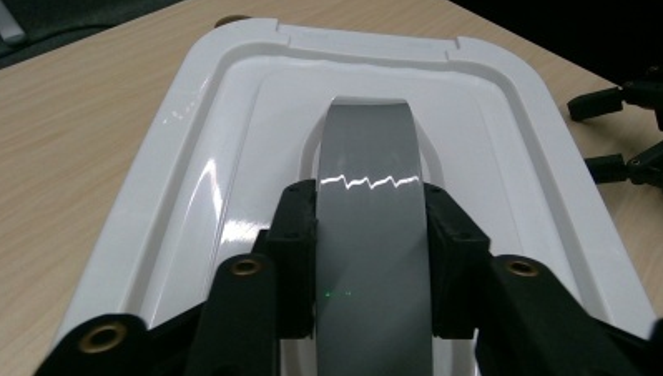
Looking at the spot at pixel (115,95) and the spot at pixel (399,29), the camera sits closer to the spot at pixel (115,95).
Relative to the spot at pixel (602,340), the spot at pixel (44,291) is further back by 7.0 inches.
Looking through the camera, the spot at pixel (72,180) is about 10.9 inches away.
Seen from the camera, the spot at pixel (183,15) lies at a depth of 16.3 inches.
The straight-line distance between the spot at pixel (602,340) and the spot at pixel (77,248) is 11.4 inches.
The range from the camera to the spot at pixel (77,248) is 9.7 inches.
